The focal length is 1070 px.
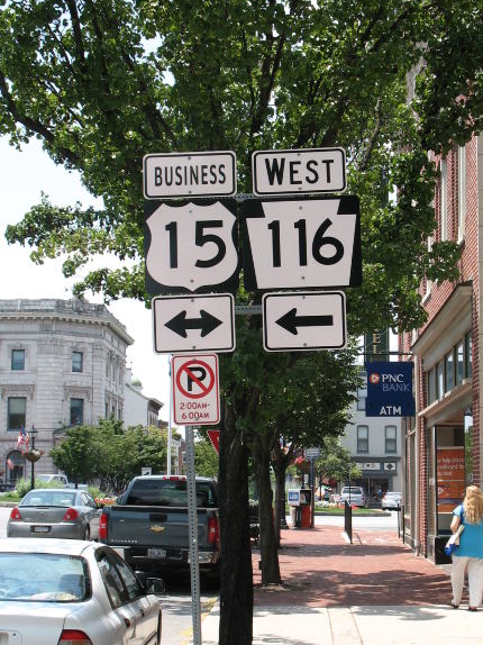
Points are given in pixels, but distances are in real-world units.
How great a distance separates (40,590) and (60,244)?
10.4m

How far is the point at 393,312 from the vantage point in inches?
603

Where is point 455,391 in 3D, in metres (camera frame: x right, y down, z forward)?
(3.61, 1.16, 17.87)

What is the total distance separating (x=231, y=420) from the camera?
9.25 m

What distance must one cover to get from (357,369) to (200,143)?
64.8 ft

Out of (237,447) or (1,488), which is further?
(1,488)

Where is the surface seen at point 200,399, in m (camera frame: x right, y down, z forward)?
(-0.26, 0.49, 6.79)

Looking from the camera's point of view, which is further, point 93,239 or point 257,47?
point 93,239

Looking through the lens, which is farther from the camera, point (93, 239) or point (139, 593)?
point (93, 239)

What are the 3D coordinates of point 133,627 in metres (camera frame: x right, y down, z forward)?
(-0.82, 2.32, 8.05)

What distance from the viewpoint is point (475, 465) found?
15.2 m

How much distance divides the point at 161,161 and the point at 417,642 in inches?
257

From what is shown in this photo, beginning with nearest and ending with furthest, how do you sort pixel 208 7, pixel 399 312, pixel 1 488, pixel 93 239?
pixel 208 7, pixel 399 312, pixel 93 239, pixel 1 488

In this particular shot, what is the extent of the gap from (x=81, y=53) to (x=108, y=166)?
39.7 inches

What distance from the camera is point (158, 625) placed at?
969 cm

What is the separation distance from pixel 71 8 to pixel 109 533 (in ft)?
31.9

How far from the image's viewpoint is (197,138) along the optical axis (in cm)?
922

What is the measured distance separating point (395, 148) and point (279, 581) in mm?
7253

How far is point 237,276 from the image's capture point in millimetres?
7304

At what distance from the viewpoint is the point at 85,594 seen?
7.42 metres

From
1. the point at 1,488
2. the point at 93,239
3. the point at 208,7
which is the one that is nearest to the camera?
the point at 208,7

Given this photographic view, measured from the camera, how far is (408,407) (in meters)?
22.6

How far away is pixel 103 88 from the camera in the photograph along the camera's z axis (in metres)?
9.41
